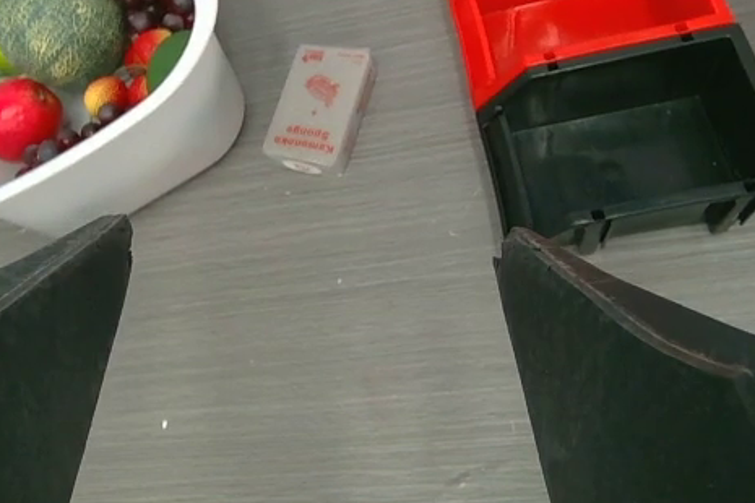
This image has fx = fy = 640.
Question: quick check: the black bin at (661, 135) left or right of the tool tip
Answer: right

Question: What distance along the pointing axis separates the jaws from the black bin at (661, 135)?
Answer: 240 mm

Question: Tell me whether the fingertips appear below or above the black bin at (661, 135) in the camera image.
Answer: below

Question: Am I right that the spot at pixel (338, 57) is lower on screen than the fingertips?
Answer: no

